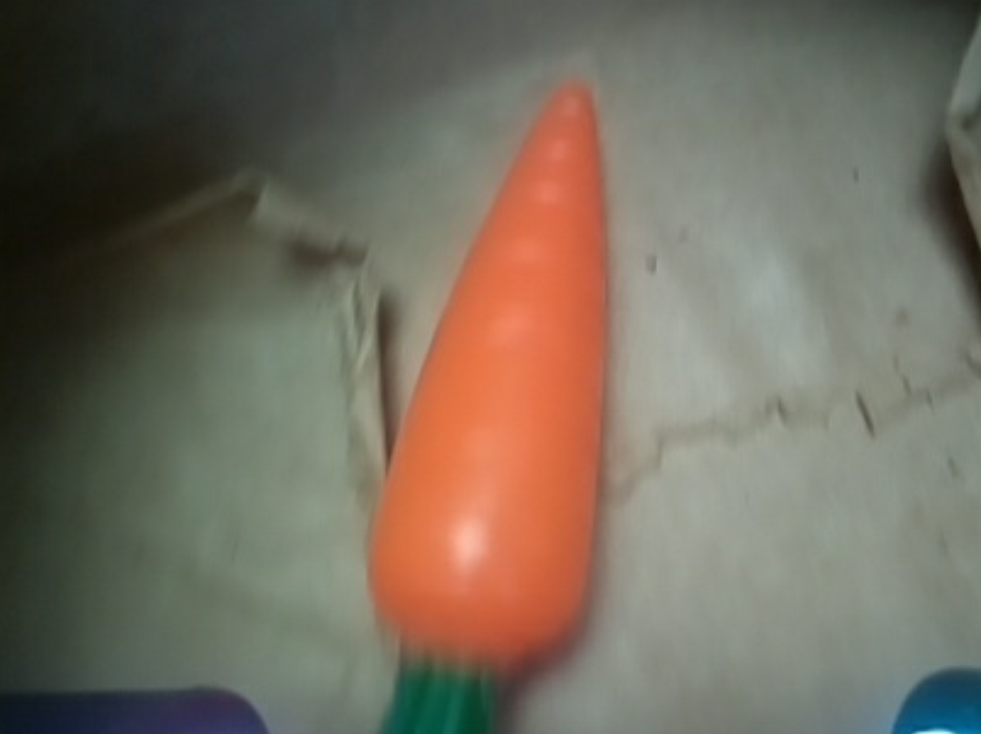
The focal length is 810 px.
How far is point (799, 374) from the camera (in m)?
0.130
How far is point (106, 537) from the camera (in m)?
0.121
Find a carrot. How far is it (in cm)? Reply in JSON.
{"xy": [484, 530], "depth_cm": 10.0}
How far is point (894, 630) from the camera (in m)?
0.122
